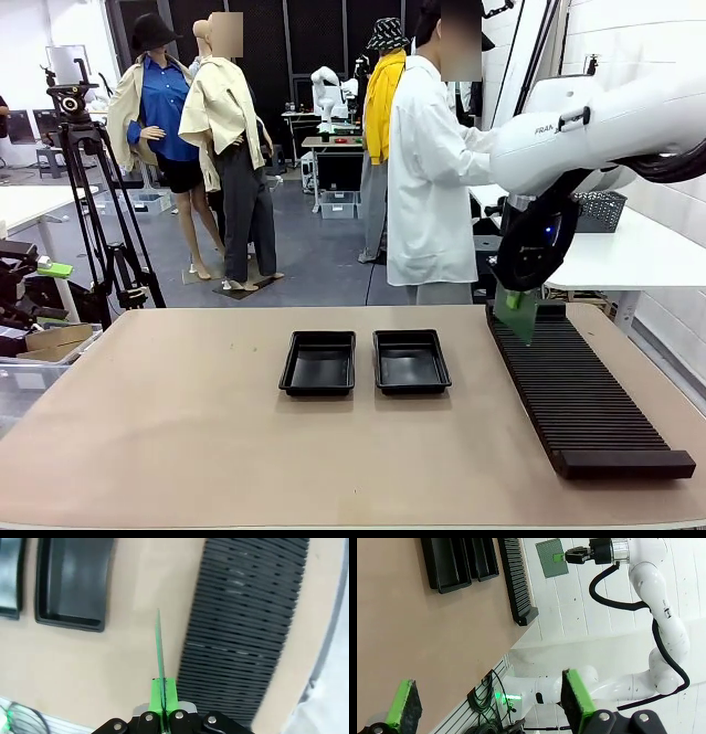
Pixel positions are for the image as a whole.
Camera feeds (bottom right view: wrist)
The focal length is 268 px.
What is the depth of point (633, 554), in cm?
70.6
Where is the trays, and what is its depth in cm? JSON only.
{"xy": [443, 545], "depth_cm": 57.9}
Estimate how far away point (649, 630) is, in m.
1.81
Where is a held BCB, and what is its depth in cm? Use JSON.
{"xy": [550, 558], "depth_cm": 80.6}
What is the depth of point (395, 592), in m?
0.42
